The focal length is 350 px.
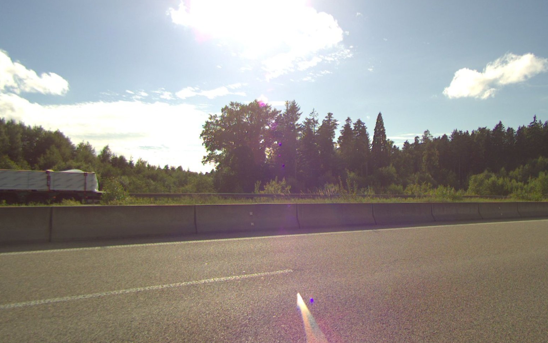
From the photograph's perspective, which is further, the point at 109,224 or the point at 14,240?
the point at 109,224

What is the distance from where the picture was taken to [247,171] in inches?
2917

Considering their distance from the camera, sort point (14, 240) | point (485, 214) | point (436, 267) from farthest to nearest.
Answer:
point (485, 214), point (14, 240), point (436, 267)

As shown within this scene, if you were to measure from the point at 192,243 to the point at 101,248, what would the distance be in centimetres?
190

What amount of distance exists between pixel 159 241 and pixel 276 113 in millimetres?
72490

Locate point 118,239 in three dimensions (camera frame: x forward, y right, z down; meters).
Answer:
(8.59, -3.75, 1.59)

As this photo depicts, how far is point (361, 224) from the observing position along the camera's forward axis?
12.7m

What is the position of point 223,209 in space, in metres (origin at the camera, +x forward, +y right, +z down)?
(10.76, -1.56, 1.12)

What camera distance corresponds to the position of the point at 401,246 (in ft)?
27.2

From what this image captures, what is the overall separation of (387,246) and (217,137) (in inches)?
2545

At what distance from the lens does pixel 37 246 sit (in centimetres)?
767

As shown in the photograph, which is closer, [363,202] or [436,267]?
[436,267]

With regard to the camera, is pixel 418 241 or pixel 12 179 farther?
pixel 12 179

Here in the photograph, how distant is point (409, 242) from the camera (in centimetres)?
901

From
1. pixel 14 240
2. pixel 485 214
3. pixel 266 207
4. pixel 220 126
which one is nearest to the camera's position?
pixel 14 240

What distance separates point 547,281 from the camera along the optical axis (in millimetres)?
5378

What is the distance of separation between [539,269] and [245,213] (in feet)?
24.7

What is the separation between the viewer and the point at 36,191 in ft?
59.6

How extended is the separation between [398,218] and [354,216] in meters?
2.22

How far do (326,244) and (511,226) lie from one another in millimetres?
8737

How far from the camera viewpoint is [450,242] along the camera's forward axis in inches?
354

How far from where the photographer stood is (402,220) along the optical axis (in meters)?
14.2

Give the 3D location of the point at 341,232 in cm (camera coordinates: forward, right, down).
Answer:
(1043, 203, 175)
